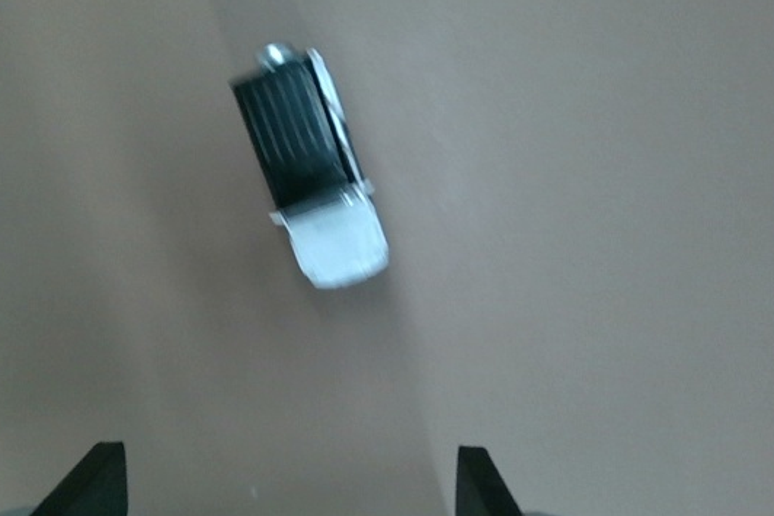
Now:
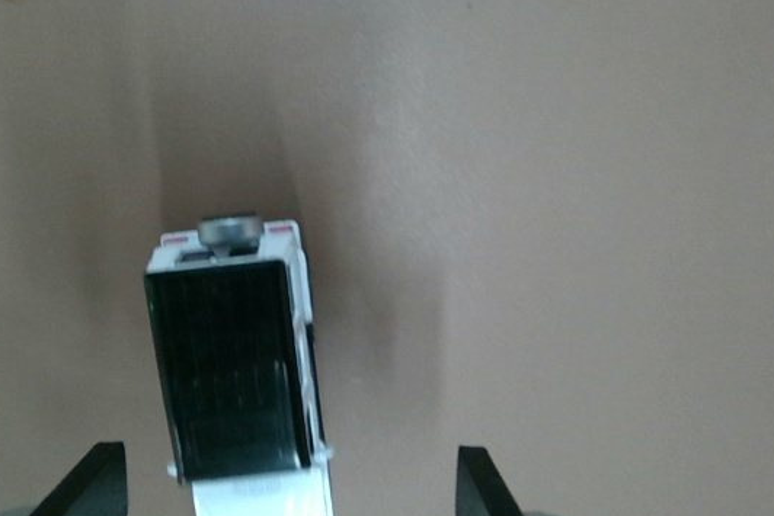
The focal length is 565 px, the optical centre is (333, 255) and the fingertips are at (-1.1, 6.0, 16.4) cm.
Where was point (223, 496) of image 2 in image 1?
[309, 232]
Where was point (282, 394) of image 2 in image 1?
[329, 142]
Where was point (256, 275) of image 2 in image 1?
[294, 71]
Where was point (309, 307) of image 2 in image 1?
[337, 101]
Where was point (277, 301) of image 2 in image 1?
[310, 84]
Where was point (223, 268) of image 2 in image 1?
[274, 70]
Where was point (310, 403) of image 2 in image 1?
[350, 155]
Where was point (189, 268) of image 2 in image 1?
[255, 75]
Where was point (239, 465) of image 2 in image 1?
[314, 196]
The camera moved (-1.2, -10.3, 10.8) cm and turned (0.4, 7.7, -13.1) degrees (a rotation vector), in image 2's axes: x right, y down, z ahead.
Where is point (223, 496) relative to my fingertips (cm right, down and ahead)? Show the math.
Same point in image 1: (309, 232)
Lens distortion: small
Corrected for the turn = (309, 232) rotated by (-0.4, -7.7, 13.1) degrees = (238, 222)
Disparity in y = 222 − 496 = -274 px
Pixels from centre = 222 − 255 = -33 px
Depth = (focal length × move down − pixels from centre × move ahead) / disparity = (565 × (-10.3) − (-33) × 10.8) / (-274) = (-5819.5 − (-356.4)) / (-274) = -5463.1 / (-274) = 19.9 cm
Right of the camera = (x − centre x) × depth / focal length = (223 − 333) × 19.9 / 565 = -3.9 cm
Down from the camera = (y − centre y) × depth / focal length = (496 − 255) × 19.9 / 565 = 8.5 cm
Offset = (right, down, depth) − fingertips = (-3.9, 8.5, 19.9) − (-1.1, 6.0, 16.4) = (-2.8, 2.5, 3.5) cm
Between the fingers? no
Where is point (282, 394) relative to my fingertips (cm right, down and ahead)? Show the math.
Same point in image 1: (329, 142)
Lens distortion: small
Corrected for the turn = (329, 142) rotated by (-0.4, -7.7, 13.1) degrees = (279, 139)
Disparity in y = 139 − 394 = -255 px
Pixels from centre = 139 − 255 = -116 px
Depth = (focal length × move down − pixels from centre × move ahead) / disparity = (565 × (-10.3) − (-116) × 10.8) / (-255) = (-5819.5 − (-1252.8)) / (-255) = -4566.7 / (-255) = 17.9 cm
Right of the camera = (x − centre x) × depth / focal length = (282 − 333) × 17.9 / 565 = -1.6 cm
Down from the camera = (y − centre y) × depth / focal length = (394 − 255) × 17.9 / 565 = 4.4 cm
Offset = (right, down, depth) − fingertips = (-1.6, 4.4, 17.9) − (-1.1, 6.0, 16.4) = (-0.5, -1.6, 1.5) cm
Between the fingers? no
